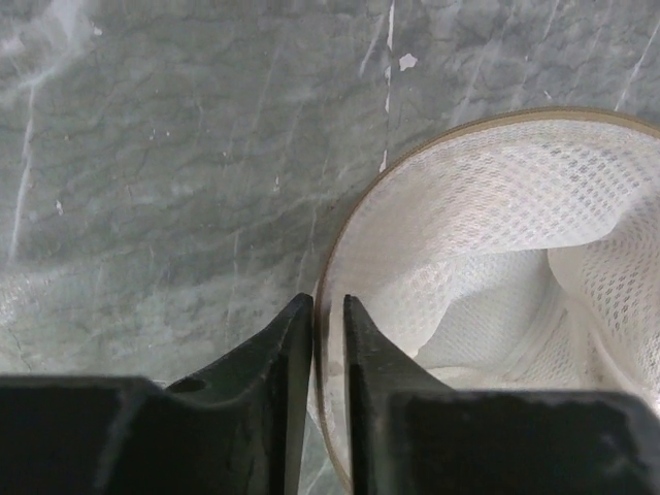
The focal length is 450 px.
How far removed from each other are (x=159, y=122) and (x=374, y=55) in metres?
0.087

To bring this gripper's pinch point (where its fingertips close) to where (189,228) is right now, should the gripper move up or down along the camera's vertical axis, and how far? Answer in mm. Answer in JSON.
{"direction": "up", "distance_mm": 26}

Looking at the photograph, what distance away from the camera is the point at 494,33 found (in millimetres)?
197

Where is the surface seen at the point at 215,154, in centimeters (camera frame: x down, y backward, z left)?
(-3.4, -16.5, 4.2)

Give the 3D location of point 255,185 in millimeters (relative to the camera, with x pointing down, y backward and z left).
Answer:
(-24, -175, 29)

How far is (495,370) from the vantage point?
0.856 feet

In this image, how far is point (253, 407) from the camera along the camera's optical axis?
2.41 inches

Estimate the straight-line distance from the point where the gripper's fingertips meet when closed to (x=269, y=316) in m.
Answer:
0.055

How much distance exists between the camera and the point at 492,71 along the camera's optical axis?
203mm

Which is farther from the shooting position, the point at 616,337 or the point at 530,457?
the point at 616,337

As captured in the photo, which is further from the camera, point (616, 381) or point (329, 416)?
point (616, 381)

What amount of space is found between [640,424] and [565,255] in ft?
0.688

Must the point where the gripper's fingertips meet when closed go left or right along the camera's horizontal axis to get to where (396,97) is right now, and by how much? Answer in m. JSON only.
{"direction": "right", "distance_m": 0.029}

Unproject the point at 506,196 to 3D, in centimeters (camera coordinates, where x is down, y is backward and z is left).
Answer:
(-1.7, -14.6, -5.9)

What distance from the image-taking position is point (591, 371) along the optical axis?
0.644ft

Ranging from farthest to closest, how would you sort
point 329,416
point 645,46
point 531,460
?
1. point 645,46
2. point 329,416
3. point 531,460

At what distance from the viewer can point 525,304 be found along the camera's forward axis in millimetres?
263

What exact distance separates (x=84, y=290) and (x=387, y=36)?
0.150 meters

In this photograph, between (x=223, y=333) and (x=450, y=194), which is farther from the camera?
(x=223, y=333)

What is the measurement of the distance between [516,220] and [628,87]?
0.528ft

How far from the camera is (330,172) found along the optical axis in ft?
0.612

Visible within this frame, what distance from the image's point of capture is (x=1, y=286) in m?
0.151

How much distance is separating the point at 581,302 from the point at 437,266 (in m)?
0.100

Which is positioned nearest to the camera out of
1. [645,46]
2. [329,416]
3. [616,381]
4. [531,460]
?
[531,460]

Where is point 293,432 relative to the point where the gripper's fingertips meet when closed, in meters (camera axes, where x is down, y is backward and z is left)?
(0.025, 0.046, 0.008)

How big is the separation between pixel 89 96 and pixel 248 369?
0.112m

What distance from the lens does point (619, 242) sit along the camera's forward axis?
179 mm
